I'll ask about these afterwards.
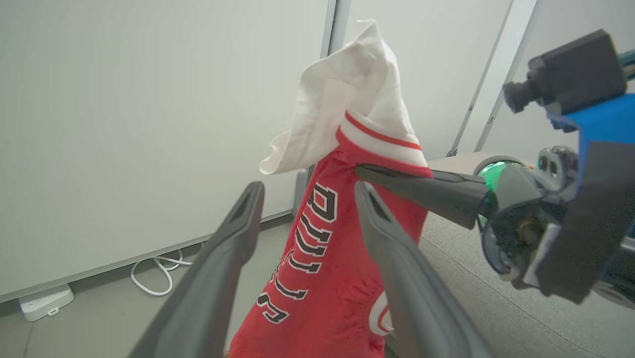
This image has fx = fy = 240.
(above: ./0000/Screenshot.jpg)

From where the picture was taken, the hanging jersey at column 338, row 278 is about 210 mm away.
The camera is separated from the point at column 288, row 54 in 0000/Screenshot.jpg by 642 mm.
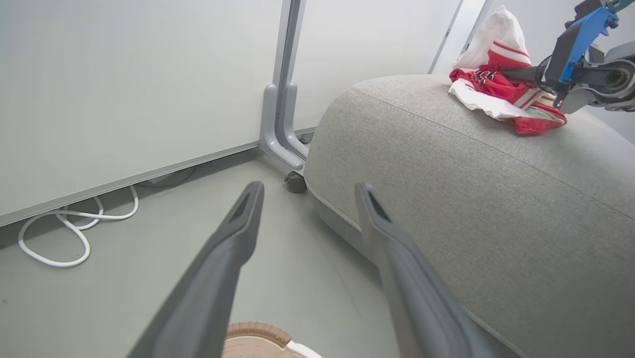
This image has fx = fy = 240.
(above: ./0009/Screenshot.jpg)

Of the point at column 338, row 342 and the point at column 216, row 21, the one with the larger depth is the point at column 216, row 21.
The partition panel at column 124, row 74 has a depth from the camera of 386 mm.
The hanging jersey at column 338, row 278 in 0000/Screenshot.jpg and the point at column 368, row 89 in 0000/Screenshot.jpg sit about 159 mm from each other.
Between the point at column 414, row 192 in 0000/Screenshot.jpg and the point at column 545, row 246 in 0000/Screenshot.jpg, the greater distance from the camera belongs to the point at column 414, row 192 in 0000/Screenshot.jpg.
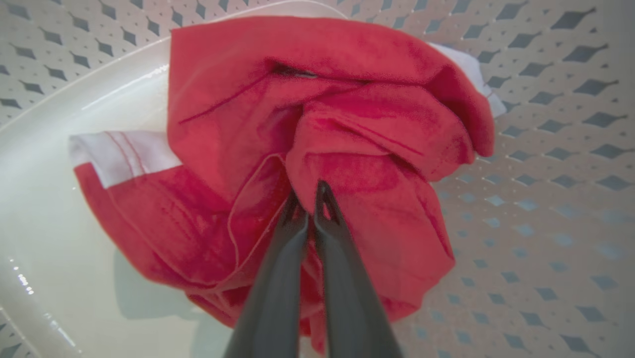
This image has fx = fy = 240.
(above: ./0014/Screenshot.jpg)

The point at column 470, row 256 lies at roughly 123 mm from the camera.
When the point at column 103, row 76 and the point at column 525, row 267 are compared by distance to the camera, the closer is the point at column 525, row 267.
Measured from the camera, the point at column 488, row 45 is 95 mm away.
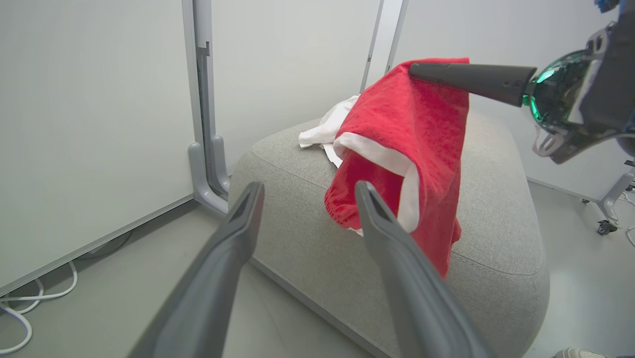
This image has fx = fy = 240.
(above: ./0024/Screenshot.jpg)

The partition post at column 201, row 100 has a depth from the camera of 666 mm.
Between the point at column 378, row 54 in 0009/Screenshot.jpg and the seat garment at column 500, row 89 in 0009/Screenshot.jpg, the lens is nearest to the seat garment at column 500, row 89 in 0009/Screenshot.jpg.
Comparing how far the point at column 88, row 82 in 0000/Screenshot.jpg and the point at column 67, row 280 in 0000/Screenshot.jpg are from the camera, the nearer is the point at column 88, row 82 in 0000/Screenshot.jpg.
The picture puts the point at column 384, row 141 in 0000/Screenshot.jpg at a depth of 142 mm.
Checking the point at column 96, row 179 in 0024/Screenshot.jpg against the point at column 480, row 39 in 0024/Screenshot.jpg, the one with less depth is the point at column 96, row 179 in 0024/Screenshot.jpg.
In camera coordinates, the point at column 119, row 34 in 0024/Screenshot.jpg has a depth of 452 mm.
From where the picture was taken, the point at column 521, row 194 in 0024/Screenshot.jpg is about 421 mm away.
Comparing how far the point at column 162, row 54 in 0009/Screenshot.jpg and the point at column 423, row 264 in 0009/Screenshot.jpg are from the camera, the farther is the point at column 162, row 54 in 0009/Screenshot.jpg.
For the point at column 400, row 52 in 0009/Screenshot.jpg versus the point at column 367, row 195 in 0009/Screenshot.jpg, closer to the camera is the point at column 367, row 195 in 0009/Screenshot.jpg.
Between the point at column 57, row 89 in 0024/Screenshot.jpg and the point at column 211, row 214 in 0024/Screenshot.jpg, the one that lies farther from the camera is the point at column 211, row 214 in 0024/Screenshot.jpg.
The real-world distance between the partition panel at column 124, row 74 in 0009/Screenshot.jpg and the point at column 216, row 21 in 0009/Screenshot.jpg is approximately 188 mm.
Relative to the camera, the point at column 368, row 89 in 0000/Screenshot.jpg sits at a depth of 127 mm.
